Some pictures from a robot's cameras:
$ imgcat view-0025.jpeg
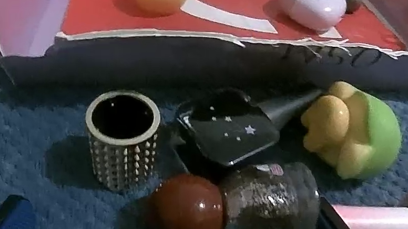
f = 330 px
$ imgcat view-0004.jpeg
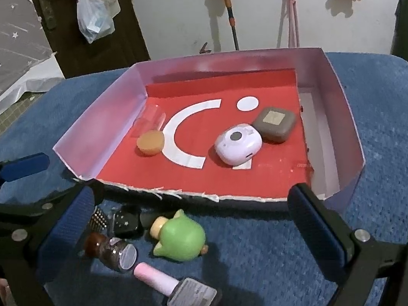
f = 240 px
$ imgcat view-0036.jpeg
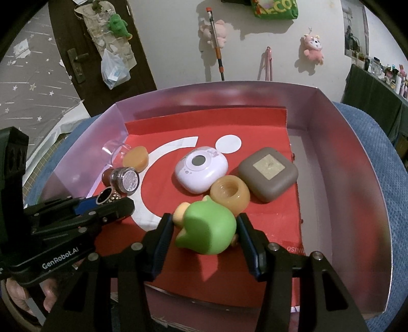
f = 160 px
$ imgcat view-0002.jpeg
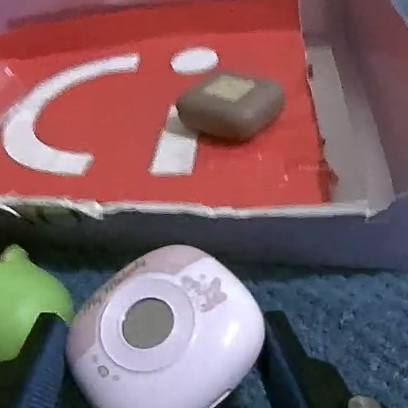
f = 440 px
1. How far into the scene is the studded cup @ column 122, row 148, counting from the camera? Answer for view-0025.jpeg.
about 10.1cm
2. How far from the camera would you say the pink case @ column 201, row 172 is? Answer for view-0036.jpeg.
about 14.1cm
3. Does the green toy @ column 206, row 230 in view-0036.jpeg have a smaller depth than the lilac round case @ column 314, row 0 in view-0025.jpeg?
yep
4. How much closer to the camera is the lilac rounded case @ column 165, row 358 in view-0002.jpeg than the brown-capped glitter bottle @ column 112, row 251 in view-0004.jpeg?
7.7cm
